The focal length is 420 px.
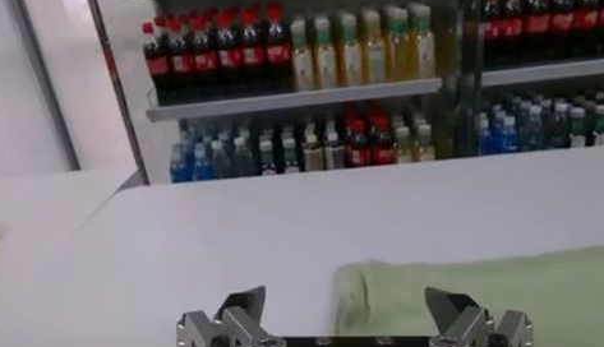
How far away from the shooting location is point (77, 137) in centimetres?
208.9

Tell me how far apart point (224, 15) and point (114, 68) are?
13.43 inches

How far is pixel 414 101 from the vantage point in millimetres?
1497

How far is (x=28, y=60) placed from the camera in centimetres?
189.1

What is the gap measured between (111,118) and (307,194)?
1873 millimetres

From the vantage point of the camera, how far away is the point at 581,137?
1.293m

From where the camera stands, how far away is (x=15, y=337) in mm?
305

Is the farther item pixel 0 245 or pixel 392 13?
pixel 392 13

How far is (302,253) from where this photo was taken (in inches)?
14.15

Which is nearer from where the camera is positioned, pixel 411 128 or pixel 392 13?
pixel 392 13

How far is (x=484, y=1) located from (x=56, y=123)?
1.854 metres

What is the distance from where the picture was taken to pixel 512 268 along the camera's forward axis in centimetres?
30.8

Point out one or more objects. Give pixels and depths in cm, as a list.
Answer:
- shirt (575, 313): 26.0 cm

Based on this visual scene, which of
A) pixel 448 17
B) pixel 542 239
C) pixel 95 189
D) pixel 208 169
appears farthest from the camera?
pixel 208 169

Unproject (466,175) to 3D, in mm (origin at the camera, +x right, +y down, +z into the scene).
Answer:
(183, 2, 459)

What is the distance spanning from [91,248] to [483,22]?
1.074 metres

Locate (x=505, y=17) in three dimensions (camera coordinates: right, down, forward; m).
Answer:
(0.591, -0.453, 1.219)

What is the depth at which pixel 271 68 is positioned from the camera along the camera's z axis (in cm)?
128.6
